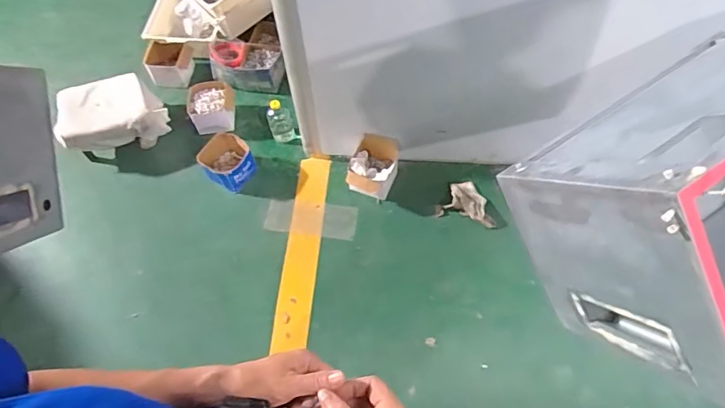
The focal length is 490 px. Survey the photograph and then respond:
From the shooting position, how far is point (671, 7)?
1.11 metres

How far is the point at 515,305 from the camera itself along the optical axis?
144.6cm

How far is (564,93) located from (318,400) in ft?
3.91

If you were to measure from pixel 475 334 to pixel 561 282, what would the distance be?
715 mm

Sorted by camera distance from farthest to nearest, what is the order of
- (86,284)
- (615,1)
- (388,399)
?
(86,284), (615,1), (388,399)

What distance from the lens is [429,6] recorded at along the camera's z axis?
46.09 inches

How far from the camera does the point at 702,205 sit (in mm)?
959

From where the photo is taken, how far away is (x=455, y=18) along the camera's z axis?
1189 millimetres

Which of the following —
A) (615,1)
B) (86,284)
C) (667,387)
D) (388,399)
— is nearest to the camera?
(388,399)

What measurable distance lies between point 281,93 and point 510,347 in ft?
3.84

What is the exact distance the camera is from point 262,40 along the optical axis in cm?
190.2

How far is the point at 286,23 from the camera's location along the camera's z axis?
126.9 cm

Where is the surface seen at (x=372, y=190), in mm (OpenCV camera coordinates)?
(30, -44, 1538)

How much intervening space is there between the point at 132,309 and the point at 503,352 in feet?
3.60

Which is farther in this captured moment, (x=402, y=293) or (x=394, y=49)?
(x=402, y=293)

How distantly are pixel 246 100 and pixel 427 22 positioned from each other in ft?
2.94

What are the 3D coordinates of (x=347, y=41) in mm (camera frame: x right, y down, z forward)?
(-38, -419, 1262)

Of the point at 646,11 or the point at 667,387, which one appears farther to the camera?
the point at 667,387

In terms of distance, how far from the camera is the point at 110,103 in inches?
63.11

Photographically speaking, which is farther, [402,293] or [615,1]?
[402,293]

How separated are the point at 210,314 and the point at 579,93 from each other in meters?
1.23

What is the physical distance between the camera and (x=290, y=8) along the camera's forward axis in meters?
1.20

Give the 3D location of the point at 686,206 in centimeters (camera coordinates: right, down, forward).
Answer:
(32.5, 0.2, 49.5)
